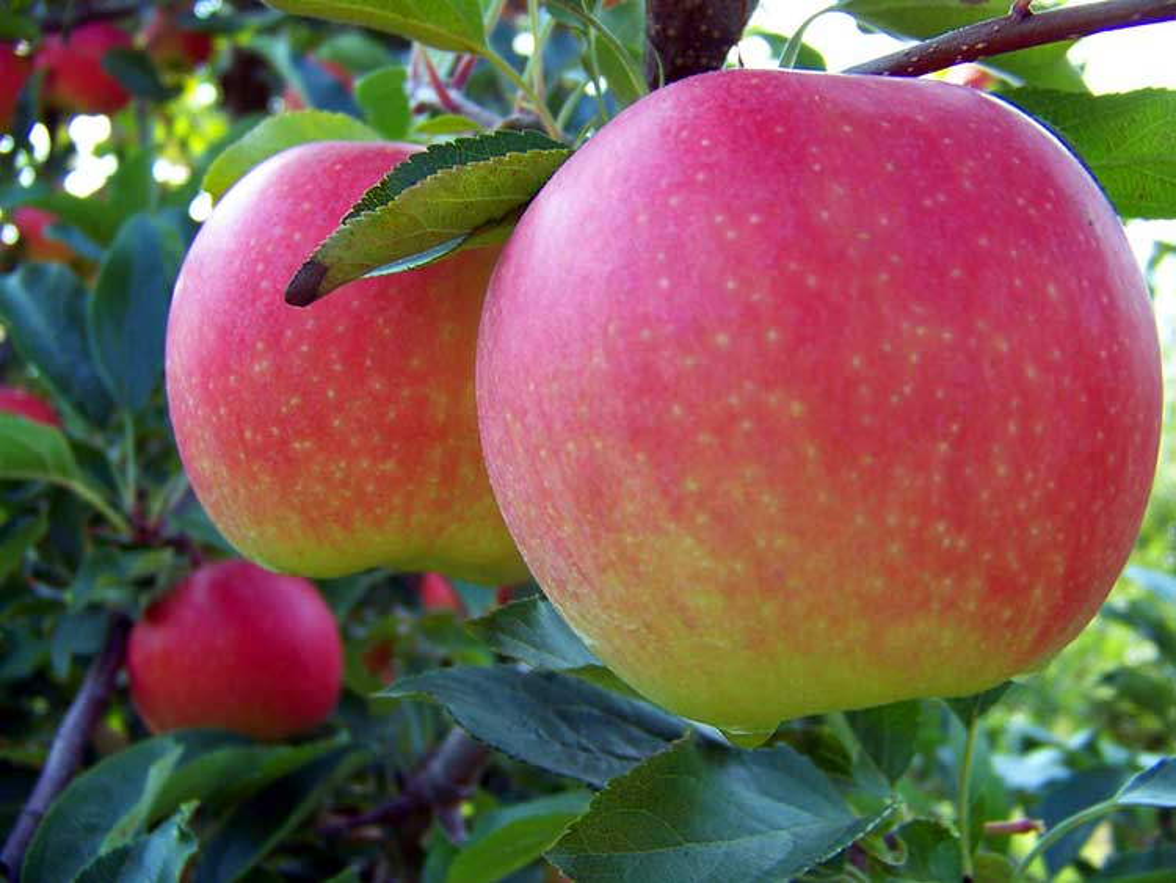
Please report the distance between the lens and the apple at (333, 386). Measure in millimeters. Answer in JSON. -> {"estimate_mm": 295}
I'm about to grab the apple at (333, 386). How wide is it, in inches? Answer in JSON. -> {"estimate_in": 2.7}
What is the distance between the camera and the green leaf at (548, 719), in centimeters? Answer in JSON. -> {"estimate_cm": 33.0}
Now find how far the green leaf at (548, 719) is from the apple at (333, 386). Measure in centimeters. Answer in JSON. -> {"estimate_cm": 7.5}
